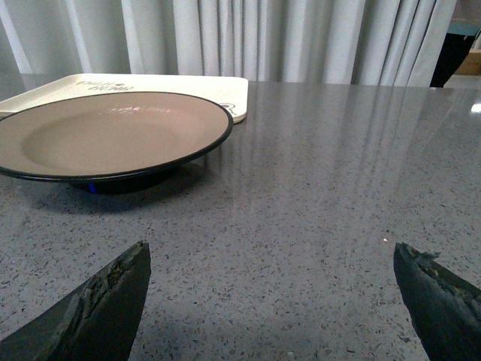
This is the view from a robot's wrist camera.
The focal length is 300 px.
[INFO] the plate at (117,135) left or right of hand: Left.
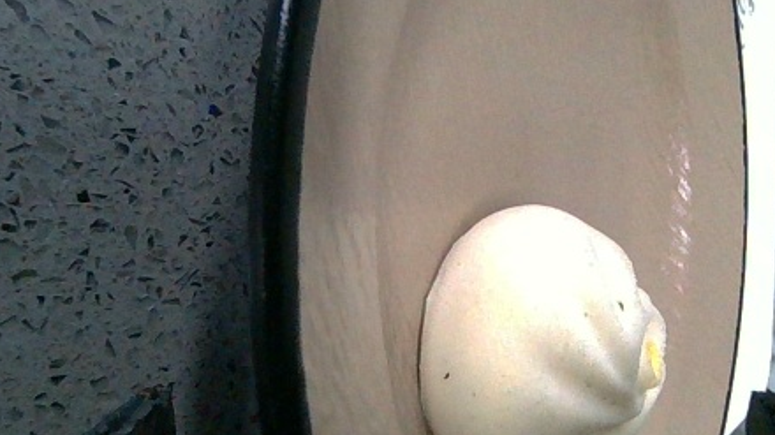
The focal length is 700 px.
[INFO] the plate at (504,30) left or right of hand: Right.
